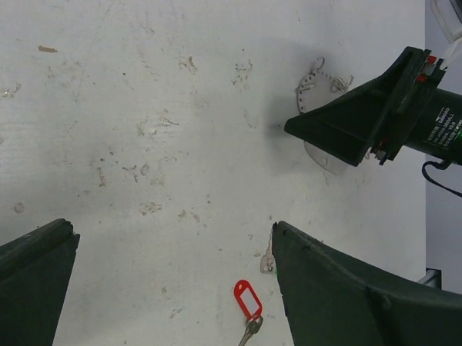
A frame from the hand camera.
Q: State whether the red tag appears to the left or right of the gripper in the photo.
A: right
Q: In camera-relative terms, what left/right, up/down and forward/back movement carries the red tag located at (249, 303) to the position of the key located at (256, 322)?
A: right by 0.9 centimeters, down by 2.4 centimeters, forward by 0.9 centimeters
